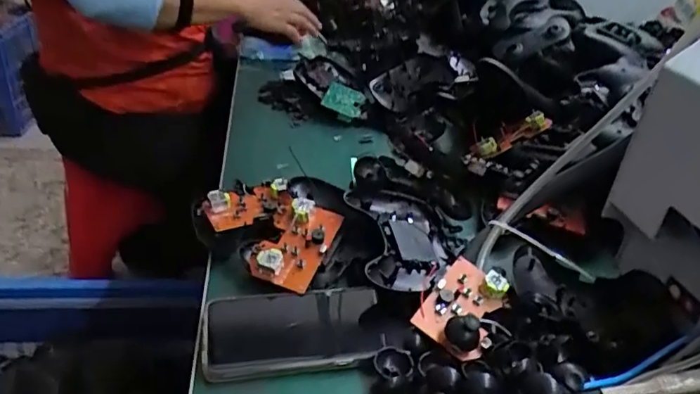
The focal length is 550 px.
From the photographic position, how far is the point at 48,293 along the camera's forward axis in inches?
38.23

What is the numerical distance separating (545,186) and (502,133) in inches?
7.12

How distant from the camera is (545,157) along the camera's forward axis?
61.5cm

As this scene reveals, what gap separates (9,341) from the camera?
1015mm

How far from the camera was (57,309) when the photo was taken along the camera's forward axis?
989 mm

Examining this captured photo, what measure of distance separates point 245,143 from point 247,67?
0.258m

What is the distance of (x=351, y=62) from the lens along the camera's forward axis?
3.521 feet

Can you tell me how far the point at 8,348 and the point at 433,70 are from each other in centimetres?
90.7

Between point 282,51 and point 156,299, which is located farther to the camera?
point 282,51

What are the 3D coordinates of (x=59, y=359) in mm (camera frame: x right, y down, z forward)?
(-489, 274, 929)

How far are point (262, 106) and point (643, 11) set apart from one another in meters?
1.360

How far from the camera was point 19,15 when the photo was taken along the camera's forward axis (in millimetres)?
2159

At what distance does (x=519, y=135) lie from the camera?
0.659 m

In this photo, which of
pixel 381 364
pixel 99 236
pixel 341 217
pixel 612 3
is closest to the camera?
pixel 381 364

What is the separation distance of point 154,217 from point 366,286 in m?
0.866

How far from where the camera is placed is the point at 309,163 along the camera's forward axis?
82.1cm

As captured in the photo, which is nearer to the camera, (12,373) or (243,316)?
(243,316)

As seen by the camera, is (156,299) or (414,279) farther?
(156,299)

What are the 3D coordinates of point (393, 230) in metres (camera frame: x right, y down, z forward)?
(0.041, 0.031, 0.514)

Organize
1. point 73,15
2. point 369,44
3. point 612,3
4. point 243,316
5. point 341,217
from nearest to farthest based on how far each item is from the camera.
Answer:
point 243,316
point 341,217
point 73,15
point 369,44
point 612,3

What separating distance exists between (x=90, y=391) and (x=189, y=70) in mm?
611

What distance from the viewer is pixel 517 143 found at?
0.662 metres

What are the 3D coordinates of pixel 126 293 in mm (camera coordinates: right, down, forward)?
(-401, 173, 994)
